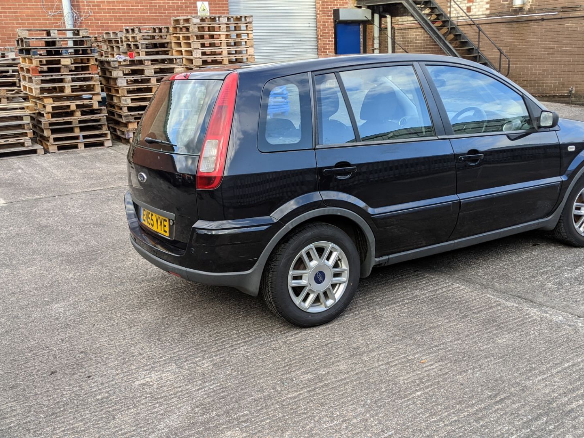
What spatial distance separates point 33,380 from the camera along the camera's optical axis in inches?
142

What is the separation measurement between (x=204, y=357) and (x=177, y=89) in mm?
1783

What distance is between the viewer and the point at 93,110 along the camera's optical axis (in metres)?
11.9

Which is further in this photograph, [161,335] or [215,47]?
[215,47]

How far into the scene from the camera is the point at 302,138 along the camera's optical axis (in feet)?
12.8

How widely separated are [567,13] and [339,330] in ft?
47.7

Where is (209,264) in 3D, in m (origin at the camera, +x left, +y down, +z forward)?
(0.49, 0.27, 3.78)

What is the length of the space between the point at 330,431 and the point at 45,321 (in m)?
2.37

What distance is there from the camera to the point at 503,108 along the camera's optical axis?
4774mm

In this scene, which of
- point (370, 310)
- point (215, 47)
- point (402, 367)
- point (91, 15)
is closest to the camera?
point (402, 367)

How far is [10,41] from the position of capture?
1444 cm

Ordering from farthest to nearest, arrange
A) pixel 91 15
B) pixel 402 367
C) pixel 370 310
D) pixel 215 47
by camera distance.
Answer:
pixel 91 15 > pixel 215 47 > pixel 370 310 > pixel 402 367

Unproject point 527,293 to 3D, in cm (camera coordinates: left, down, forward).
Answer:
(-168, 53, 439)

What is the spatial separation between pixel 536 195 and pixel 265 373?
269 cm

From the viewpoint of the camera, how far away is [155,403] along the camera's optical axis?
3289 millimetres

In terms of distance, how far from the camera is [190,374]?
3559 mm

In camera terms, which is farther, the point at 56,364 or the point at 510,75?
the point at 510,75

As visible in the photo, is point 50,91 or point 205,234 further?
point 50,91

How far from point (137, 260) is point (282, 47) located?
44.6ft

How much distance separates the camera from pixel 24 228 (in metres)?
6.70

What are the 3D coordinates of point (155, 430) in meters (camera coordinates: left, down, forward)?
(0.66, 1.02, 3.05)

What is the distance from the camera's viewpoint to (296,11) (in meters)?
18.1

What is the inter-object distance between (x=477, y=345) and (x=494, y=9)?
15.9 m
